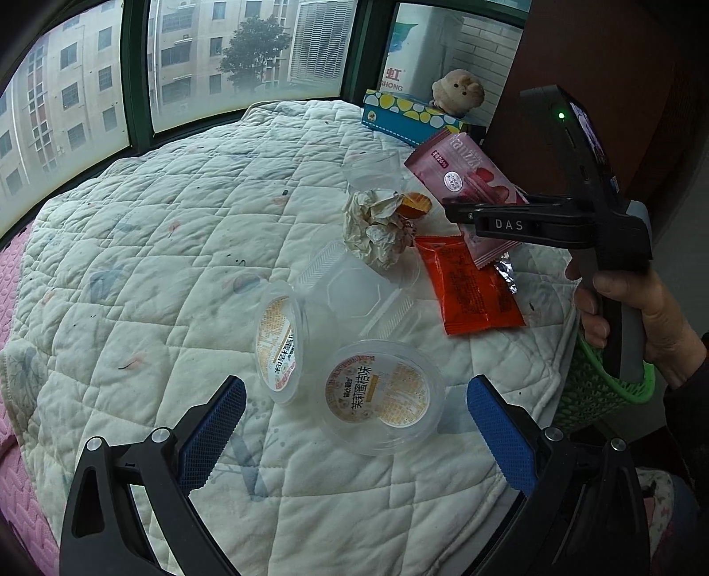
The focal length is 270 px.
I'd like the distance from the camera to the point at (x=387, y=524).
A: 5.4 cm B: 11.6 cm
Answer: B
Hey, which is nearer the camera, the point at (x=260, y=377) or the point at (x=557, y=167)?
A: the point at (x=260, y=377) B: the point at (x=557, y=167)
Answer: A
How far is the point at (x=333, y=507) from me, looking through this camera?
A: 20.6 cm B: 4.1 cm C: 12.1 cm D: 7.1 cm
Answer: C
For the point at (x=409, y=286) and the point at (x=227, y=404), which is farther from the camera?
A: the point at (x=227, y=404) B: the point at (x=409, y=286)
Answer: B
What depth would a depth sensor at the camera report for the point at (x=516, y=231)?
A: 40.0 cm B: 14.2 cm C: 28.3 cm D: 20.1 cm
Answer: B
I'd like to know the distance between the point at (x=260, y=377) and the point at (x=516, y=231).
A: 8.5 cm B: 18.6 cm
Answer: B
